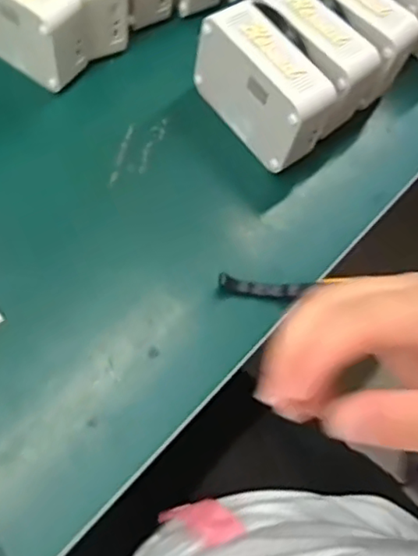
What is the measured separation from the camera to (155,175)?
50.5 centimetres

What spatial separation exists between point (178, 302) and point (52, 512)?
166 mm

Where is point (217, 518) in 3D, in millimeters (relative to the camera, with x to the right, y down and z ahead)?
(6, 188, 517)

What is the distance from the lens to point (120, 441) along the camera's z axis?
17.20 inches

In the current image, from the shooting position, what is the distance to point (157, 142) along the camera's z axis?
516 millimetres

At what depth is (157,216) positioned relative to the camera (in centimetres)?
49.5

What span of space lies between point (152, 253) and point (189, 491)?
0.231m

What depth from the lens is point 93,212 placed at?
1.616 ft

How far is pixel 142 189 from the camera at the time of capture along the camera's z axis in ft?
1.642

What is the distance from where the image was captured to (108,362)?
45.1 centimetres

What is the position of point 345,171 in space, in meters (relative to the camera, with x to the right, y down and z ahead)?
(0.127, -0.102, 0.543)

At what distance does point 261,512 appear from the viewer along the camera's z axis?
20.80 inches

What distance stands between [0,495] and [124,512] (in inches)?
6.63

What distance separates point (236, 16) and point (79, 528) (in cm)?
39.7

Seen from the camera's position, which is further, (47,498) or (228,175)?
(228,175)

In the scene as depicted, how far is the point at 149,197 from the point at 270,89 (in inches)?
5.48

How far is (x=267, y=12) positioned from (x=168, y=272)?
234mm

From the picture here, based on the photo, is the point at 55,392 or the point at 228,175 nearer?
the point at 55,392

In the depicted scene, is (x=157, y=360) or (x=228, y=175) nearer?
(x=157, y=360)

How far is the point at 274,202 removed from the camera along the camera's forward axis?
1.694 ft

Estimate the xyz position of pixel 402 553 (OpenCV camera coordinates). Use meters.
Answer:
(0.096, 0.134, 0.327)
